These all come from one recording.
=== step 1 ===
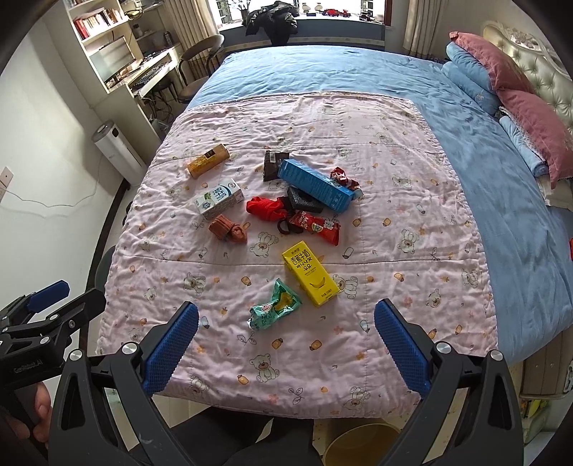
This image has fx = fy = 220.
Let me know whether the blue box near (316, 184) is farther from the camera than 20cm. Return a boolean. True
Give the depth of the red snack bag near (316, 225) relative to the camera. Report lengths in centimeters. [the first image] 44.2cm
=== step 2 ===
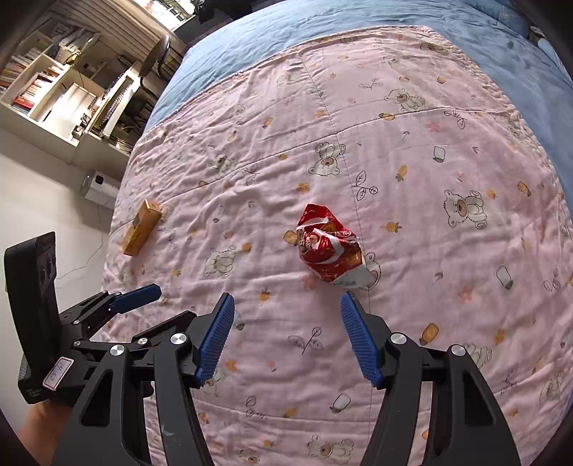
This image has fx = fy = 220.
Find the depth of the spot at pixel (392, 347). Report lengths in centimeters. 7.1cm
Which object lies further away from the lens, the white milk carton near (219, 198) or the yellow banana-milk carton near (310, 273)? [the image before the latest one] The white milk carton
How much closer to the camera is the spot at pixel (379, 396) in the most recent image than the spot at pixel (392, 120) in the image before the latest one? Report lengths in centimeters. 44.4cm
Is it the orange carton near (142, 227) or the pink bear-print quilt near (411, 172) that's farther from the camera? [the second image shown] The orange carton
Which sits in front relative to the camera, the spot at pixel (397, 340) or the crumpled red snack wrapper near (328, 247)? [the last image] The spot at pixel (397, 340)
